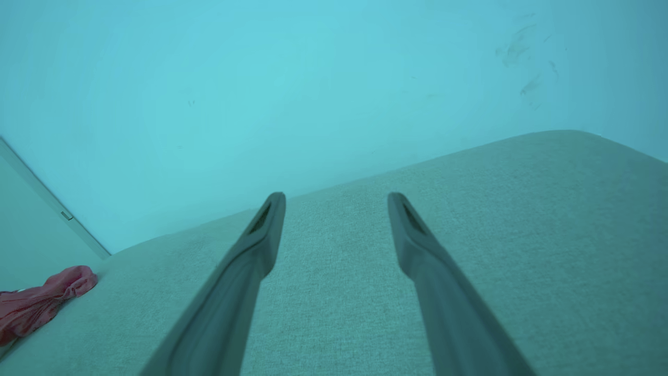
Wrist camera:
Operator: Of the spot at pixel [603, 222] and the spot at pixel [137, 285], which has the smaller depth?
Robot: the spot at pixel [603, 222]
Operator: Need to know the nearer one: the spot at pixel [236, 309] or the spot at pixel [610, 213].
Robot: the spot at pixel [236, 309]
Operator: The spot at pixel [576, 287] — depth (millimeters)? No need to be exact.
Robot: 192 millimeters
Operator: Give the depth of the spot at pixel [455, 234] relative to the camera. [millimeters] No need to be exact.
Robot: 278 millimeters
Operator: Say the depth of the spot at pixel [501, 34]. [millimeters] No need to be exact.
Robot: 504 millimeters
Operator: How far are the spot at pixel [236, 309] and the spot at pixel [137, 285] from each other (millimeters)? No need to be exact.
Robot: 487 millimeters
